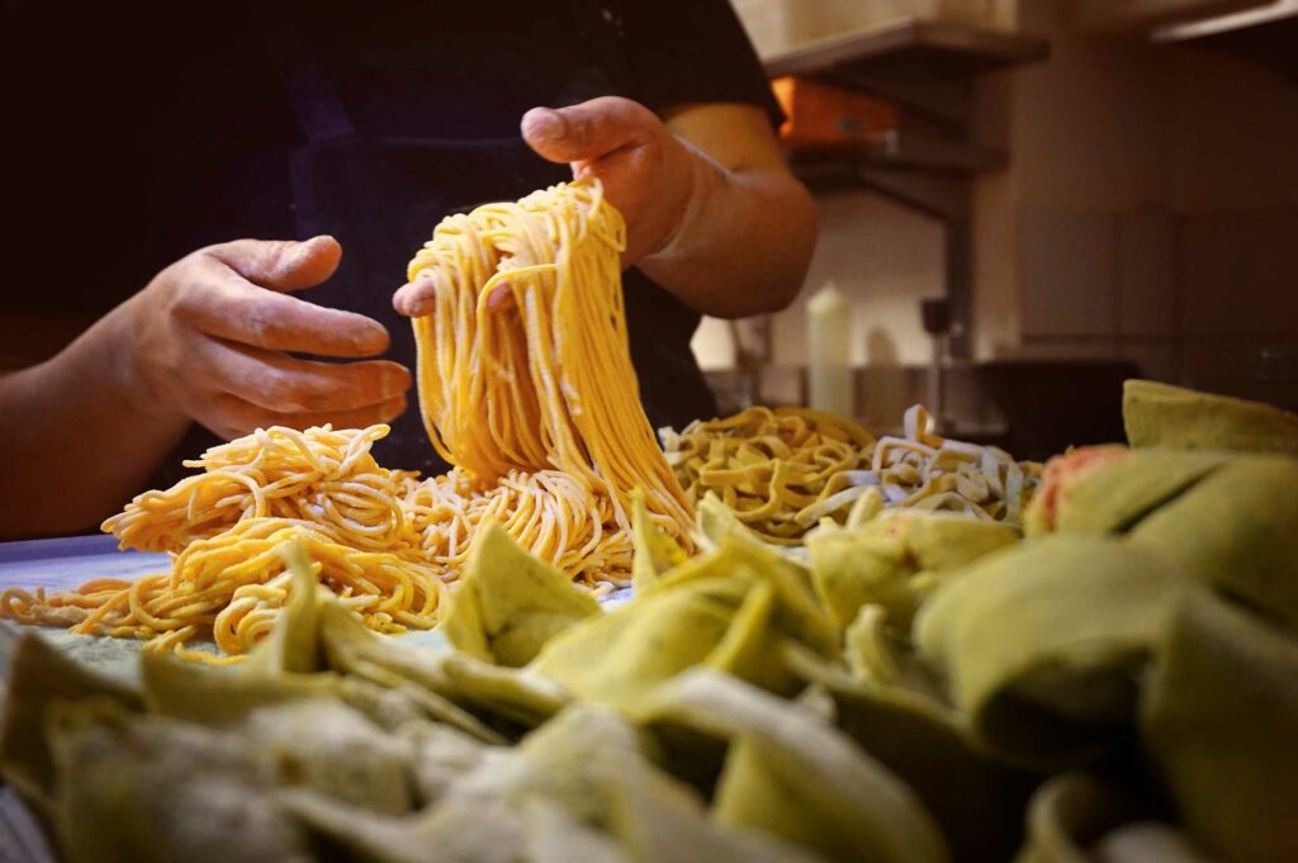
The distance separating pixel 857,314 and the white bottle near 829,352 is roughly 0.08m.
The distance separating pixel 1184,434 and pixel 1236,266 is roughly 1.26m.
Looking through the camera, the white bottle is about 2.63m away.
Pixel 857,314 sits 2.67m from the camera.
Pixel 1184,434 appears at a camera distance of 1.41m.
The depth of pixel 1236,266 is 2.57m.
From where the picture was taken, pixel 1253,17 is about 2.54m away.
